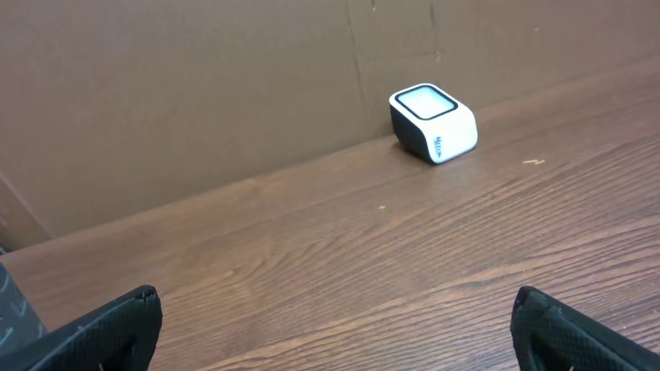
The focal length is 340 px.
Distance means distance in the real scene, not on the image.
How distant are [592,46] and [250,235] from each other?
28.49 inches

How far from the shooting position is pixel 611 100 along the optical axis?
541 millimetres

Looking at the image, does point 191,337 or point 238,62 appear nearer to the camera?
point 191,337

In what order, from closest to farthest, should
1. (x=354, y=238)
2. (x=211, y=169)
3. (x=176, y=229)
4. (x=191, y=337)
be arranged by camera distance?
(x=191, y=337)
(x=354, y=238)
(x=176, y=229)
(x=211, y=169)

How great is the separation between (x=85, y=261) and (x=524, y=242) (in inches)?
23.61

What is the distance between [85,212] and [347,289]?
0.576 meters

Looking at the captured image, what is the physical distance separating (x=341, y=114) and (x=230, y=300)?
389 millimetres

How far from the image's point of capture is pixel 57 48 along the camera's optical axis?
0.513m

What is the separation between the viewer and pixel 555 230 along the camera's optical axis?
13.02 inches

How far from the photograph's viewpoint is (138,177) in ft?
2.033

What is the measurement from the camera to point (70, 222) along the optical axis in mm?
639

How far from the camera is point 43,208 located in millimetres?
620

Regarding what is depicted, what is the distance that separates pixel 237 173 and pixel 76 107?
282 millimetres

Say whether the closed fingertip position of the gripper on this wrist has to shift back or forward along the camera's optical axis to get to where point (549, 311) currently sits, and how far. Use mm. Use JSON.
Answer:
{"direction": "back", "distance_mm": 20}

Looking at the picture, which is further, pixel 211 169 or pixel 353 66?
pixel 211 169

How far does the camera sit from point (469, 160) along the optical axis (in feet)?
1.602

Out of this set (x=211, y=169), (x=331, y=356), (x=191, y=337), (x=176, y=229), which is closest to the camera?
(x=331, y=356)

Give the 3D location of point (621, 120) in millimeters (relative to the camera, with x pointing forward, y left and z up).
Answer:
(482, -422, 97)

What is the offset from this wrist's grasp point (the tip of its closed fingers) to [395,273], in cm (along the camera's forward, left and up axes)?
(23.9, -6.5, -5.3)

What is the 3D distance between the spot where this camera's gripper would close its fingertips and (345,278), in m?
0.258

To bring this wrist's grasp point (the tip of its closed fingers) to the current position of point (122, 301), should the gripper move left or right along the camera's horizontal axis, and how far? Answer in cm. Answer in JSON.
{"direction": "left", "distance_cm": 5.0}

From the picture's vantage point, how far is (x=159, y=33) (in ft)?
1.718

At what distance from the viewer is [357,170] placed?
549mm

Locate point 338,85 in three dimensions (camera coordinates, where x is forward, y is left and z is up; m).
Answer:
(0.598, -0.013, 0.181)

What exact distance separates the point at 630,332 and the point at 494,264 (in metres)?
0.103

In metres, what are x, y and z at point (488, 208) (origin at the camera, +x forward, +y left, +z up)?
(0.386, -0.181, -0.026)

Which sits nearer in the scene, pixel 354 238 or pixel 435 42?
pixel 354 238
